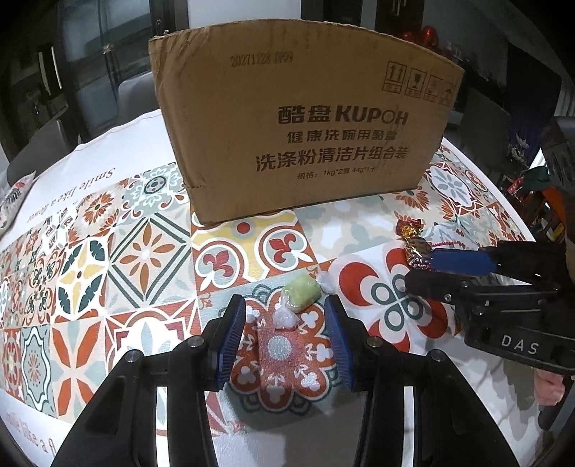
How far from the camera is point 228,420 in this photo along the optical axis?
0.323 ft

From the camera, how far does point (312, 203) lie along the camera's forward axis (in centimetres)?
19.5

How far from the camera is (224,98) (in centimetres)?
9.7

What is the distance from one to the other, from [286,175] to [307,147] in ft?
0.087

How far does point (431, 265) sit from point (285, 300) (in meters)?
0.121

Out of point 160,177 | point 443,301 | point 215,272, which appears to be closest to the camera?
point 443,301

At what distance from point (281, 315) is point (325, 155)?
0.380ft

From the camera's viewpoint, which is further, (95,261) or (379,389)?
(95,261)

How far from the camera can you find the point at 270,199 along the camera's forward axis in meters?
0.176

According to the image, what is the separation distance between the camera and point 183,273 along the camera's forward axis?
15.6 cm

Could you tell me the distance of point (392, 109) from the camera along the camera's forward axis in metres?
0.124

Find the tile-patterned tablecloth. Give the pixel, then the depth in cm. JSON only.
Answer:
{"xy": [107, 259], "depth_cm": 16.1}

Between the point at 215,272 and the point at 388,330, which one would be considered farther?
the point at 215,272

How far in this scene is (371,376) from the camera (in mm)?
64

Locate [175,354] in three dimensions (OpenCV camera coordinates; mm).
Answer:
(-42, 42, 70)

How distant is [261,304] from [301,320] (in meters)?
0.029

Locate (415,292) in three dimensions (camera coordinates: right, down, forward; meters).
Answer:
(0.088, 0.033, 0.128)

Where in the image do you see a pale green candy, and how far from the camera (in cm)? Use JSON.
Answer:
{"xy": [300, 296], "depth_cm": 13.9}

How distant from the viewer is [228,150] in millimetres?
127
